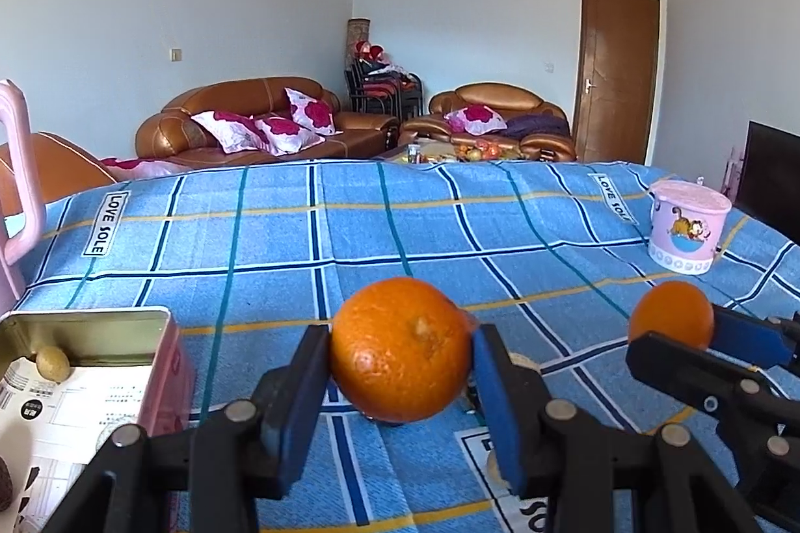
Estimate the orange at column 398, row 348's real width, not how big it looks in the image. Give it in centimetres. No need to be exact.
roughly 4 centimetres

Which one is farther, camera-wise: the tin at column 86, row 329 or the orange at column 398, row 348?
the tin

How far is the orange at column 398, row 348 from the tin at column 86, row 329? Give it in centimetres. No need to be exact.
roughly 23 centimetres

